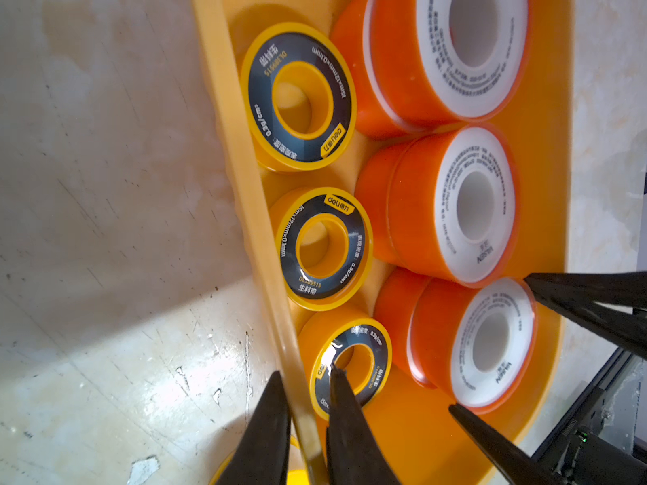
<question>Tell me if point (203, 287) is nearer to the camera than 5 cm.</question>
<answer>No</answer>
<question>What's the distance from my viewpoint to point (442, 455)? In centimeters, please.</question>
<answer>15.7 cm</answer>
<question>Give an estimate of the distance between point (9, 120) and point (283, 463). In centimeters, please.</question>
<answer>12.5 cm</answer>
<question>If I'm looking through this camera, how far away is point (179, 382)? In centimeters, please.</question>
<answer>11.8 cm</answer>
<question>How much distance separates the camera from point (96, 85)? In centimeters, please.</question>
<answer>8.7 cm</answer>
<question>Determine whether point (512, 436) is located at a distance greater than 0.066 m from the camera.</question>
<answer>Yes</answer>
